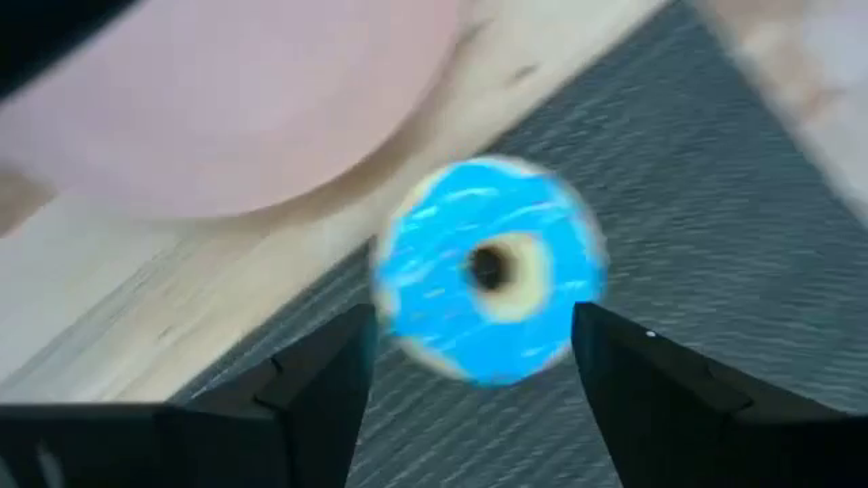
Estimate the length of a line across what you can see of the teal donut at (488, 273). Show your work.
True span ≈ 7.8 cm
Edge pixels: (430, 363), (548, 173)
Span in pixels = √((548 − 430)² + (363 − 173)²) = 224 px
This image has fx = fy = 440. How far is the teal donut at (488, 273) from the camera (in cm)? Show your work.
Distance = focal length × true span ÷ span in pixels = 440 × 7.8 ÷ 224 = 15.3 cm
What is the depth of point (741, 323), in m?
0.188
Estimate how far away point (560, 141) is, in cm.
18.3
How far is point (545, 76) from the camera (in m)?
0.183
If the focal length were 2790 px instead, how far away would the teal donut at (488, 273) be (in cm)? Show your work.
Distance = focal length × true span ÷ span in pixels = 2790 × 7.8 ÷ 224 = 97.2 cm
